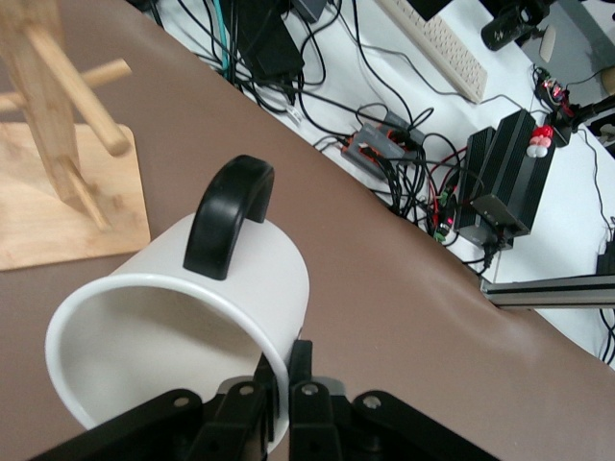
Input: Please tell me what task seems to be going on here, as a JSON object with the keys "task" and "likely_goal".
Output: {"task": "gripping a mug by its rim", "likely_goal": "possibly hanging the mug on the pegged stand"}
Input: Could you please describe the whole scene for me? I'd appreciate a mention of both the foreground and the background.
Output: A black gripper is at the rim of a white mug with a black handle, above a brown surface, with a wooden stand with pegs at the upper left. Behind it, a white surface holds a tangle of cables, dark electronic boxes and a light-coloured keyboard.
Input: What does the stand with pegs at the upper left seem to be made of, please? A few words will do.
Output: Light-coloured wood
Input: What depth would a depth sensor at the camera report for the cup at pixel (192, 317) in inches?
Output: 8.3 inches.
